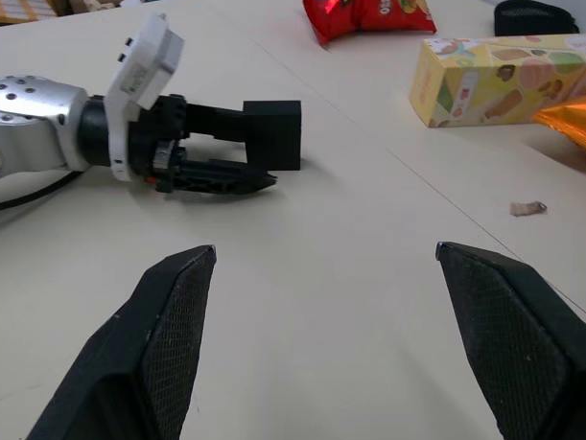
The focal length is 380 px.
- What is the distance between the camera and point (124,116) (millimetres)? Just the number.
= 232
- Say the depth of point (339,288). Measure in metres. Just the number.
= 0.223
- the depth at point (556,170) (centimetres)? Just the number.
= 30.1
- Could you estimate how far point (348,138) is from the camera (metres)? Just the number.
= 0.326
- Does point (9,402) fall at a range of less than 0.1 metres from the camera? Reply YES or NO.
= NO.
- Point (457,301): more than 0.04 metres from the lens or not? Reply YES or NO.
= YES.
